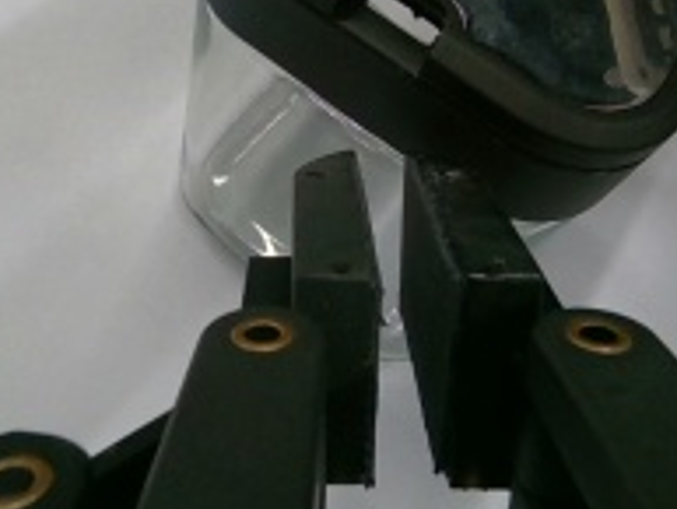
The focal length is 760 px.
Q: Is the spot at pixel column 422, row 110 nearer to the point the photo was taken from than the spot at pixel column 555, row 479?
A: No.
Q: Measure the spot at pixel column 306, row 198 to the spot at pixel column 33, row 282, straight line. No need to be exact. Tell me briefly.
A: That's roughly 9 centimeters.
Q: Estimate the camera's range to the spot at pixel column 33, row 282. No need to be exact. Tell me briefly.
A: Around 16 centimeters.
